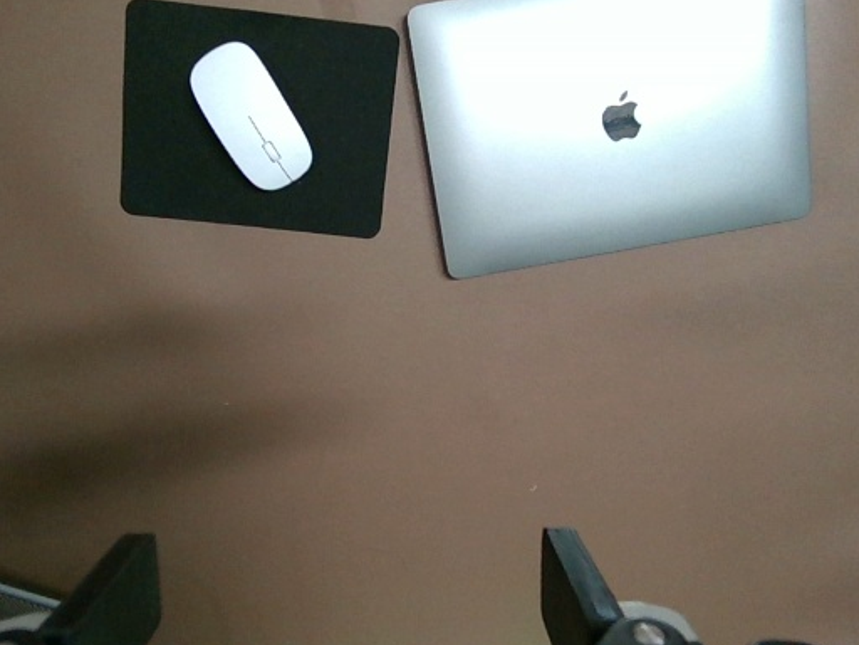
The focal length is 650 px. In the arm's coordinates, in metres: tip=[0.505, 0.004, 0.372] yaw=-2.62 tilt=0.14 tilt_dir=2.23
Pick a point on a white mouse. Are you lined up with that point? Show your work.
White mouse: pixel (242, 103)
Where the gripper would land: (372, 273)
Error right in the image ≈ -0.091 m
Error up in the image ≈ 0.133 m
Image right, in the arm's axes = (cos(yaw), sin(yaw)) = (cos(-2.62), sin(-2.62)) = (-0.867, -0.498)
Image up, in the arm's axes = (-sin(yaw), cos(yaw)) = (0.498, -0.867)
Move = error right × image right + error up × image up = -0.091 × (-0.867, -0.498) + 0.133 × (0.498, -0.867) = (0.145, -0.070) m
Target = tip + move = (0.505, 0.004) + (0.145, -0.070) = (0.650, -0.066) m
Length of the move = √(0.145² + (-0.070)²) = 0.161 m
Lined up (within 0.02 m)? 0.161 ≥ 0.02, so no
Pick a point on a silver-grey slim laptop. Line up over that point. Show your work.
Silver-grey slim laptop: pixel (614, 111)
Where the gripper would land: (372, 273)
Error right in the image ≈ 0.193 m
Error up in the image ≈ 0.122 m
Image right, in the arm's axes = (cos(yaw), sin(yaw)) = (cos(-2.62), sin(-2.62)) = (-0.867, -0.498)
Image up, in the arm's axes = (-sin(yaw), cos(yaw)) = (0.498, -0.867)
Move = error right × image right + error up × image up = 0.193 × (-0.867, -0.498) + 0.122 × (0.498, -0.867) = (-0.107, -0.202) m
Target = tip + move = (0.505, 0.004) + (-0.107, -0.202) = (0.398, -0.198) m
Length of the move = √((-0.107)² + (-0.202)²) = 0.229 m
Lined up to begin with (within 0.02 m)? 0.229 ≥ 0.02, so no
